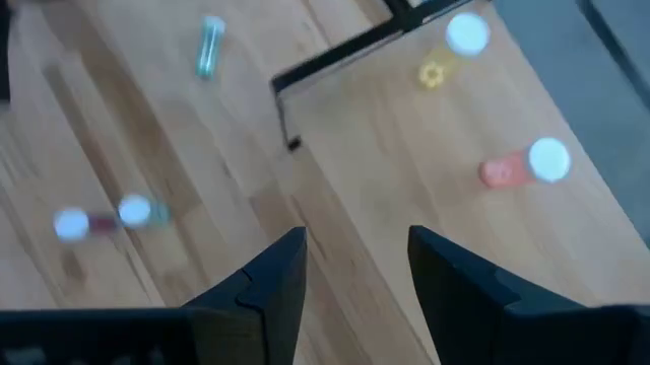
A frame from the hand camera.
Query: Should the camera pan right to bring the cap at 71,218 to the centre of the shot?
1. yes 2. no
Result: 2
Query: If this shot were printed on clear film and looked at from the back, would the cap at 71,218 appear on the left or right of the yellow bottle at 468,29?
1. left 2. right
Result: 2
Query: Suppose a robot must pull the yellow bottle at 468,29, not push it, so it ends up further off-centre in the image. Which side of the yellow bottle at 468,29 should the gripper hold, right or left?
1. right 2. left
Result: 1
Query: If the cap at 71,218 and the yellow bottle at 468,29 were lined up directly in front of the lens without changing how far each is from it, which would be at least partly hidden, the cap at 71,218 or the yellow bottle at 468,29?
1. the cap 2. the yellow bottle
Result: 1
